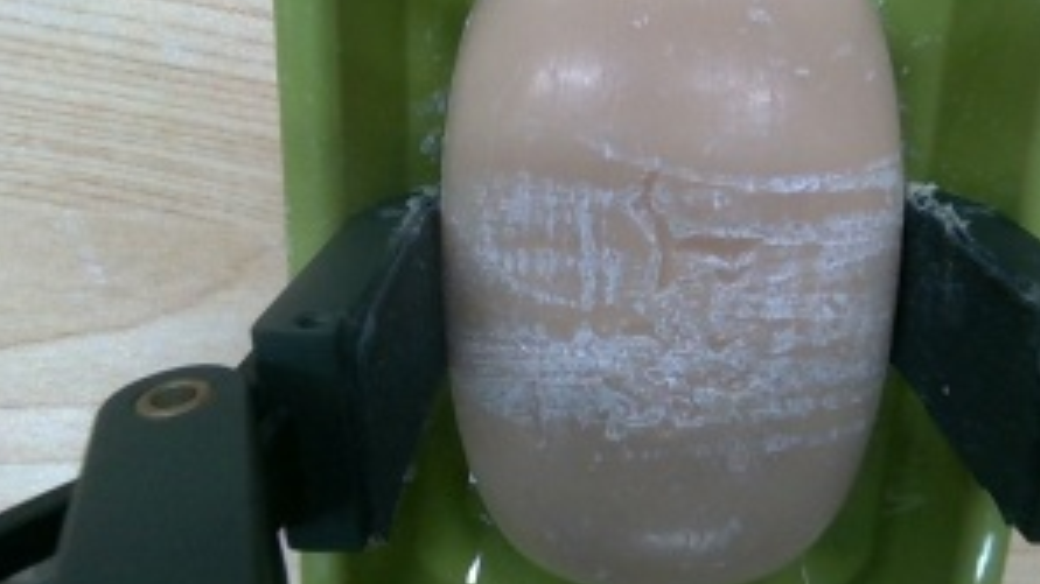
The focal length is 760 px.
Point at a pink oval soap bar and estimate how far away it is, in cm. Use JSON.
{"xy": [674, 190], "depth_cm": 7.3}
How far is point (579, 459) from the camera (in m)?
0.08
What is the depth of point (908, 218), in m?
0.09
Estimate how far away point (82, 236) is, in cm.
12.1
